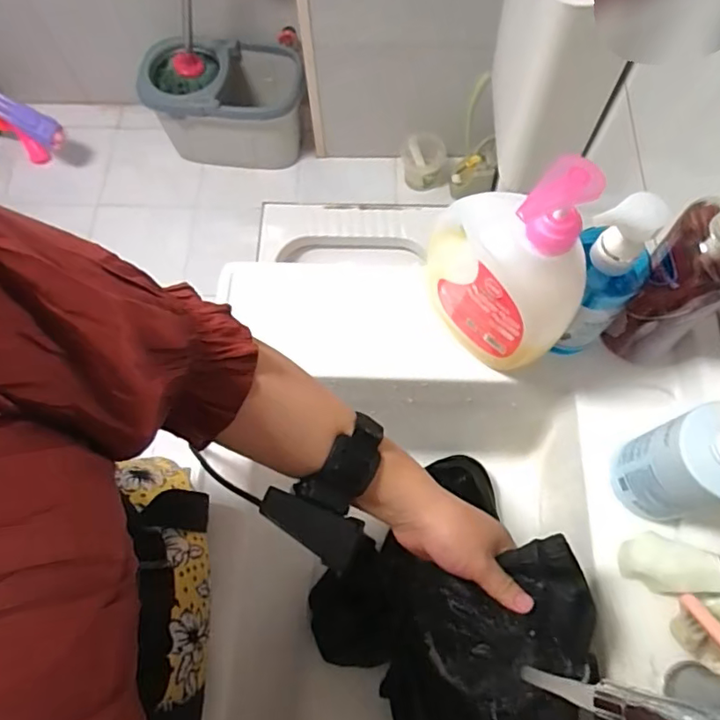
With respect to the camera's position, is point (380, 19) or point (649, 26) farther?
point (380, 19)

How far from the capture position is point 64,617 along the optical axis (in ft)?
0.785

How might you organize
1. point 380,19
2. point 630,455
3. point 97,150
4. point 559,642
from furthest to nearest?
point 97,150
point 380,19
point 630,455
point 559,642

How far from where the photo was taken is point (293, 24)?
57.89 inches

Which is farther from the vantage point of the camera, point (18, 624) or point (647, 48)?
point (647, 48)

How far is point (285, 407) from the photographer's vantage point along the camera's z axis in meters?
0.358

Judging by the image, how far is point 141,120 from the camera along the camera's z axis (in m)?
1.684

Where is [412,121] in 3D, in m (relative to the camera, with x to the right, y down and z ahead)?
(0.148, -0.671, 1.549)

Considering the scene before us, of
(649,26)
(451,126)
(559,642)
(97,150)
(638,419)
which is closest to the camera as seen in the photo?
(559,642)

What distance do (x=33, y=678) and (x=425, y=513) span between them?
9.81 inches

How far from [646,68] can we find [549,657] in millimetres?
712

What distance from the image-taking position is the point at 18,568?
224 millimetres

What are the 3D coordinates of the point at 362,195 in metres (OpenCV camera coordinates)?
(0.007, -0.500, 1.672)

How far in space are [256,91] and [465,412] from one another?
141.5 centimetres

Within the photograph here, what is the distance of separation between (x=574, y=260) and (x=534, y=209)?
81 millimetres

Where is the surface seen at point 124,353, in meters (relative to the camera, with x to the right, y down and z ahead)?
(-0.112, -0.003, 0.262)

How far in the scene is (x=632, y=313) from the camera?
49.6 cm

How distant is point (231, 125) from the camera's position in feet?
4.836

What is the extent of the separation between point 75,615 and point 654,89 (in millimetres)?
851

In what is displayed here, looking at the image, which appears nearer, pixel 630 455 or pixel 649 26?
pixel 630 455

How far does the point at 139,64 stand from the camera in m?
1.619

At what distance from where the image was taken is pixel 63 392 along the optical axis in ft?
0.859

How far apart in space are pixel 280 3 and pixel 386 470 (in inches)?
57.22
